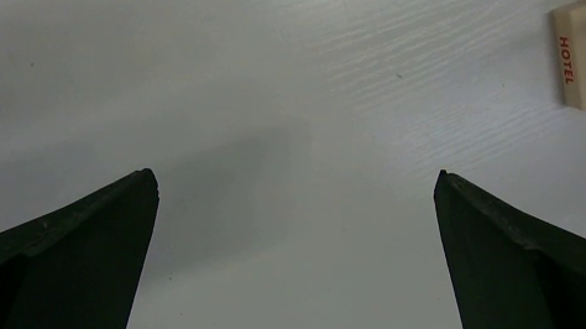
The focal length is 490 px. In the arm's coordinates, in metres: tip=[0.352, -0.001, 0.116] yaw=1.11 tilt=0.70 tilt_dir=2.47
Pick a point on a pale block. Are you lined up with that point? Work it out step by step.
Pale block: pixel (585, 25)
Going straight down, the gripper lands at: (265, 122)
Error right in the image ≈ 0.176 m
Error up in the image ≈ 0.050 m
Image right, in the arm's axes = (cos(yaw), sin(yaw)) = (cos(1.11), sin(1.11)) = (0.445, 0.896)
Image up, in the arm's axes = (-sin(yaw), cos(yaw)) = (-0.896, 0.445)
Move = error right × image right + error up × image up = 0.176 × (0.445, 0.896) + 0.050 × (-0.896, 0.445) = (0.034, 0.180) m
New position = tip + move = (0.352, -0.001) + (0.034, 0.180) = (0.386, 0.179) m
Distance to move = √(0.034² + 0.180²) = 0.183 m
Lined up (within 0.02 m)? 0.183 ≥ 0.02, so no
